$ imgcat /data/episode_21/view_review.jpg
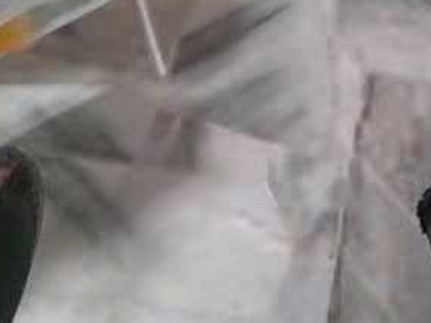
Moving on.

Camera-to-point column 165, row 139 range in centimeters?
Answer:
Approx. 106.5cm
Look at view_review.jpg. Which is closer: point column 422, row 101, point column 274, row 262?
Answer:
Point column 274, row 262
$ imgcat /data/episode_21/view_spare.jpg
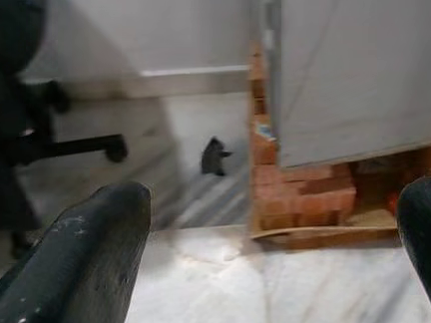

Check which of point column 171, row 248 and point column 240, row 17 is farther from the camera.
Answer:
Point column 240, row 17
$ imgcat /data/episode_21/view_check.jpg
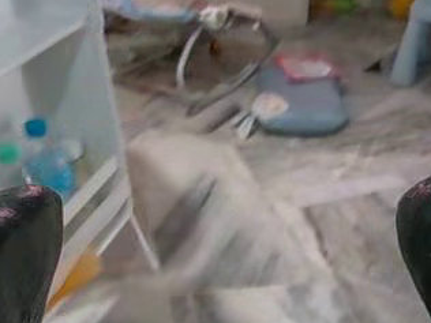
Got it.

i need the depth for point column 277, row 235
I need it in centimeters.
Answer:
Approx. 128.7cm
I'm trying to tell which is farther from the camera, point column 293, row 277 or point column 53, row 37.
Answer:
Point column 293, row 277
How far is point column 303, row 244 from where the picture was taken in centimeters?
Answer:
Approx. 125.6cm
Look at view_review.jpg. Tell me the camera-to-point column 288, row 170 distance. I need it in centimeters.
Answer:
Approx. 104.4cm
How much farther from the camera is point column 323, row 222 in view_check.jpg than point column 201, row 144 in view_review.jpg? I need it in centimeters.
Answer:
25.4cm
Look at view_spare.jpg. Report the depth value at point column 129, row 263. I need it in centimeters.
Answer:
Approx. 8.7cm
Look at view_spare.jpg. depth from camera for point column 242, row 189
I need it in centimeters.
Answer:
Approx. 100.1cm
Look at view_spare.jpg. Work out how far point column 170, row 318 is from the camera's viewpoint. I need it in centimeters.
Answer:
Approx. 82.2cm
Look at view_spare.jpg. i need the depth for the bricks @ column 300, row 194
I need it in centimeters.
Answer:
Approx. 82.9cm
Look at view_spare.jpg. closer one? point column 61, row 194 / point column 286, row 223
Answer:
Point column 286, row 223
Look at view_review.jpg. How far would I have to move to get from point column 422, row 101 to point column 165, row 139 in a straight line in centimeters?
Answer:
Approx. 48.6cm
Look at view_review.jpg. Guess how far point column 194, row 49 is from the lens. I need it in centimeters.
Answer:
Approx. 121.3cm
